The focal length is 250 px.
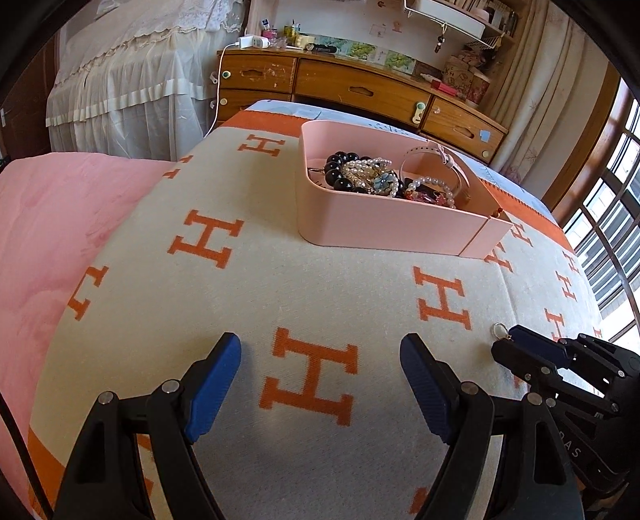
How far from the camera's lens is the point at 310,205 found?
15.0 centimetres

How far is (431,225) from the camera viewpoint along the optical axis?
0.16 meters

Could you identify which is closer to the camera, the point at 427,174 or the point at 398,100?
the point at 427,174

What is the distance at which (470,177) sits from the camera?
213mm

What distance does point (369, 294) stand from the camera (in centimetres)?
15.4

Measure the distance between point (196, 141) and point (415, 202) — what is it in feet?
3.70

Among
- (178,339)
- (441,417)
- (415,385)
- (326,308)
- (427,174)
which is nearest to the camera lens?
(441,417)

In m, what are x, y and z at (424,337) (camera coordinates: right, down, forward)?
(0.065, 0.048, 0.140)

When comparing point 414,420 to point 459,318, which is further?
point 459,318

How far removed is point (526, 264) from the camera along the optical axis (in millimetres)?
216

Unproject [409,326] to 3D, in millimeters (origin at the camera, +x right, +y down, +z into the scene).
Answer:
(56, 41, 143)

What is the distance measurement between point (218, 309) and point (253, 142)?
0.21 meters

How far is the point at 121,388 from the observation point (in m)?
0.09

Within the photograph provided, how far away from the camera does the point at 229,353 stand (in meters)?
0.10

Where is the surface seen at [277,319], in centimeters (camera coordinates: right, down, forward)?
(-2.3, 3.2, 13.2)

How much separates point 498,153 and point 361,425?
108.0 centimetres

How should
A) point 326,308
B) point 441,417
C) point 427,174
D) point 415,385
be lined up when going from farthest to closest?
point 427,174, point 326,308, point 415,385, point 441,417

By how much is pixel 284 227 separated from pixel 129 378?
0.14m

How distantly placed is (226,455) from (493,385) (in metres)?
0.17

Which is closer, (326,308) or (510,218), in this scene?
(326,308)

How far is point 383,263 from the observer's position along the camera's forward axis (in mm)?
172

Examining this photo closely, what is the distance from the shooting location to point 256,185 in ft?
0.67

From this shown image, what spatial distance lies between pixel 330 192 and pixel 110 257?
161 mm
